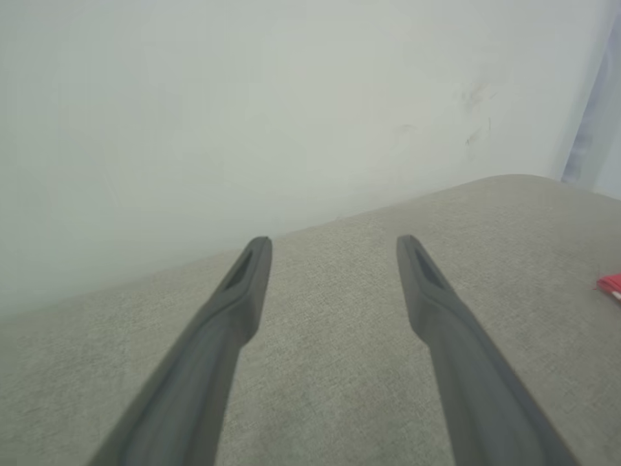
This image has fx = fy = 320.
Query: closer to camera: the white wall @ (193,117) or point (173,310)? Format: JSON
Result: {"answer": "point (173,310)"}
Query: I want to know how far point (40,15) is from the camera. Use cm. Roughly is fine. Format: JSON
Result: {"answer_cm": 32}
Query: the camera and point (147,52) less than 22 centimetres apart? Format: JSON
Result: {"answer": false}
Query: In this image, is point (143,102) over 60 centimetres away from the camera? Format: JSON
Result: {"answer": false}
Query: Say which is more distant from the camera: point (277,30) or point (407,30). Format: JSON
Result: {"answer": "point (407,30)"}
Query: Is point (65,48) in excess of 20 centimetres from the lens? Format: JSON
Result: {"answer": true}
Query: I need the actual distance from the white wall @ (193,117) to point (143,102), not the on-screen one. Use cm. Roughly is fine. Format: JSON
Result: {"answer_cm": 6}
